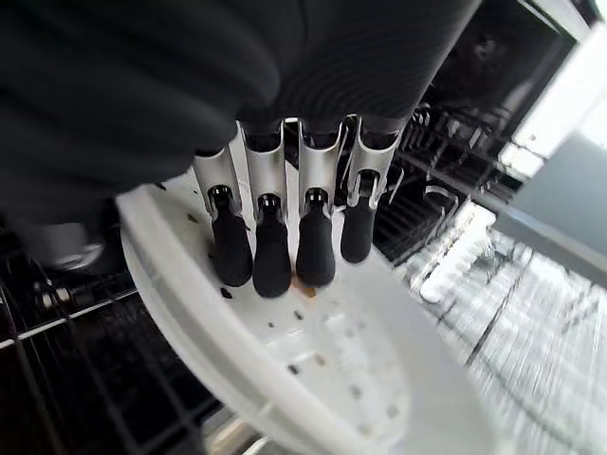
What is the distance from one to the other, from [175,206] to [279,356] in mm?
70

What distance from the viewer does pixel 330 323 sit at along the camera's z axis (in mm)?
147

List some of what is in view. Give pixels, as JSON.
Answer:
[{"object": "white plate", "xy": [313, 360]}]

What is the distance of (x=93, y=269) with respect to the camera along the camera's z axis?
64mm

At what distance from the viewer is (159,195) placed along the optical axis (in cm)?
9.5

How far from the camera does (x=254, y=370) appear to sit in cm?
6.6

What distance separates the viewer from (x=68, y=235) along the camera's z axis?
0.182 feet

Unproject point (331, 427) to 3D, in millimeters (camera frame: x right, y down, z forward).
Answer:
(10, 43, 70)

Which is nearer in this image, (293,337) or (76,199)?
(76,199)

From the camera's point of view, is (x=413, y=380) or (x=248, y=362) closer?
(x=248, y=362)

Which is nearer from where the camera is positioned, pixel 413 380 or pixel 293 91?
pixel 293 91

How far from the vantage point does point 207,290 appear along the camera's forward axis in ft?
0.217

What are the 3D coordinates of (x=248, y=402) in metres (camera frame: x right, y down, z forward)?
(-0.009, 0.036, 0.068)

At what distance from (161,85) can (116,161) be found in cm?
1.4

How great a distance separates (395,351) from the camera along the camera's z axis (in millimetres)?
165

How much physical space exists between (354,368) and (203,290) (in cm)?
10.3

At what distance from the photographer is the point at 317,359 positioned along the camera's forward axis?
13.1 centimetres
